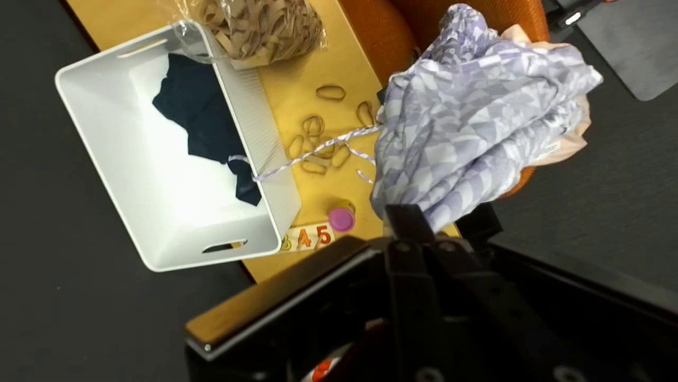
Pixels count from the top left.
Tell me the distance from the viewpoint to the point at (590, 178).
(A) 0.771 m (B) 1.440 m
B
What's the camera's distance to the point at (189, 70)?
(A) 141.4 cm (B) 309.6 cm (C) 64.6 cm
C
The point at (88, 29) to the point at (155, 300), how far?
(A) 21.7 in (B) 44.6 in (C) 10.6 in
A
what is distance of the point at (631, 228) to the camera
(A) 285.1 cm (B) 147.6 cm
B
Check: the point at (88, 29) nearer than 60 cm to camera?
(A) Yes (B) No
B
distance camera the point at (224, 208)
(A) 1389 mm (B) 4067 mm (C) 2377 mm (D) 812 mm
D
